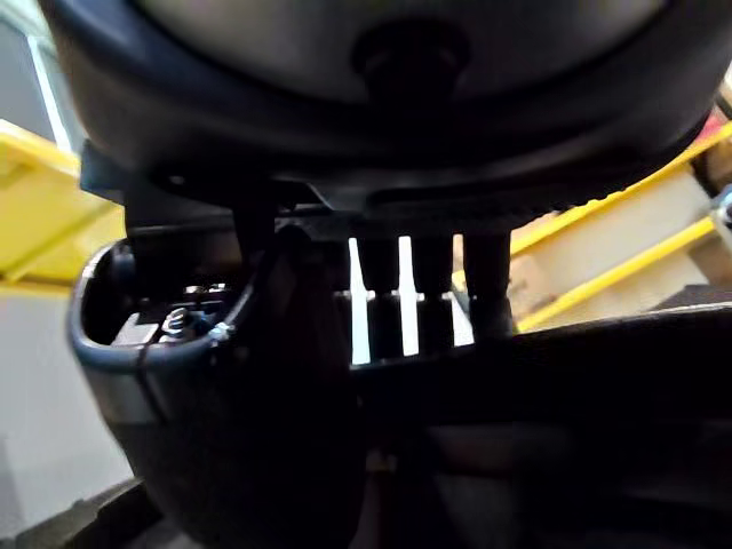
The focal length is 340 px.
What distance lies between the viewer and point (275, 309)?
0.208ft

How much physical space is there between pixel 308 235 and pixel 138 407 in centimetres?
4.3

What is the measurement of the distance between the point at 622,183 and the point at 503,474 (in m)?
0.066

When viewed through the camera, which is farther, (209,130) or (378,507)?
(378,507)

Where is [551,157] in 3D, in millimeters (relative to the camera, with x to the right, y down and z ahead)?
(31, -21, 59)

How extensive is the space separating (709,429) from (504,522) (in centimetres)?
4.5

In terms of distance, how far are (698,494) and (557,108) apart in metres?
0.080

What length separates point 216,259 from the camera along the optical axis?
67 mm

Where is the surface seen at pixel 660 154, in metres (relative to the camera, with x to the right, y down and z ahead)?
(0.052, -0.023, 0.063)

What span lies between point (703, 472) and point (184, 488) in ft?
0.326

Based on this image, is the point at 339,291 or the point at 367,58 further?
the point at 339,291

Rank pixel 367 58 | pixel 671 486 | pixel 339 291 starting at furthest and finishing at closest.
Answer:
1. pixel 339 291
2. pixel 671 486
3. pixel 367 58

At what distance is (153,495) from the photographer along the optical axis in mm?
63

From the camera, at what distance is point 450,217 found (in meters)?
0.076

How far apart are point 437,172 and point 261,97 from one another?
0.030 m

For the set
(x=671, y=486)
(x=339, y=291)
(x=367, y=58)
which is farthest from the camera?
(x=339, y=291)

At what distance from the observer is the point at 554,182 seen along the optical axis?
64mm

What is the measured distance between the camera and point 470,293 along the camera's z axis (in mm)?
111

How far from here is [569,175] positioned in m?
0.063

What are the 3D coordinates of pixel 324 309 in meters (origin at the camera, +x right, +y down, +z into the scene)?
(-0.011, 0.007, 0.078)

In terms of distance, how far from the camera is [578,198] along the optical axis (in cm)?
6.8

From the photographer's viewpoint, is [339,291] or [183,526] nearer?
[183,526]

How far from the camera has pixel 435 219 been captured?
0.077 m
